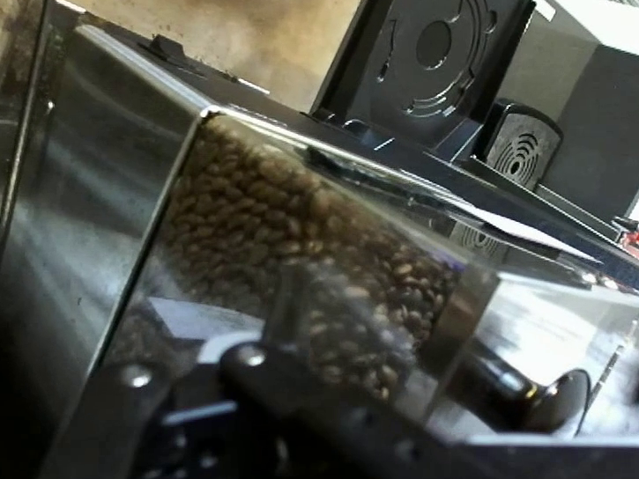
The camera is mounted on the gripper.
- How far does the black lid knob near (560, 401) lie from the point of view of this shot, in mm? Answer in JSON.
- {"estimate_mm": 180}
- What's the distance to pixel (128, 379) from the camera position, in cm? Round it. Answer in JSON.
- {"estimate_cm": 11}
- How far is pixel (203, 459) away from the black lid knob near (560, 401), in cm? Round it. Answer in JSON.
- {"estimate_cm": 11}
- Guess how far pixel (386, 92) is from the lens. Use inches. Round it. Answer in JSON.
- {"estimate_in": 26}
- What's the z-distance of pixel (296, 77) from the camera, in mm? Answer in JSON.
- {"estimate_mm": 601}
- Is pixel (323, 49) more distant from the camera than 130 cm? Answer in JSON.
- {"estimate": false}
